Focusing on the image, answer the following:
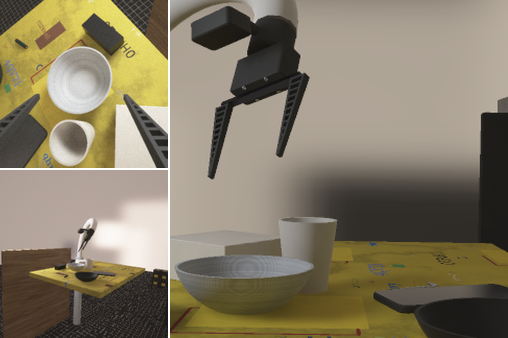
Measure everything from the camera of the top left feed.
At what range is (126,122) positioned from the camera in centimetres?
21.5

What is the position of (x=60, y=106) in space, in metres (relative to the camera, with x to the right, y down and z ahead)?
(-0.046, 0.045, 0.267)

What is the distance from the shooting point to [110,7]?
12.58 inches

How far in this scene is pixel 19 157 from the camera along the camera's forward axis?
310 millimetres

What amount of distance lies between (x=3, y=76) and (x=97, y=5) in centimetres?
31.8

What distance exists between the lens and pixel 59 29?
1.160 feet

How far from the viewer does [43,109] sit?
1.064ft

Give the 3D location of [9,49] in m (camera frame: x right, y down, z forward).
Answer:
(-0.214, -0.099, 0.395)

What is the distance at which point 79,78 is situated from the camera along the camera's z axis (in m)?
0.305

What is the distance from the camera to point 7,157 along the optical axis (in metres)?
0.320

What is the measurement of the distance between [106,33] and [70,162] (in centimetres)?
24.8

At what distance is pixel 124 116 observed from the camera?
0.217 meters

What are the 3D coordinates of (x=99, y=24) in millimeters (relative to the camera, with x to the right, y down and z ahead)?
(34, -132, 286)

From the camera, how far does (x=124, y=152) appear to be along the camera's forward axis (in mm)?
207
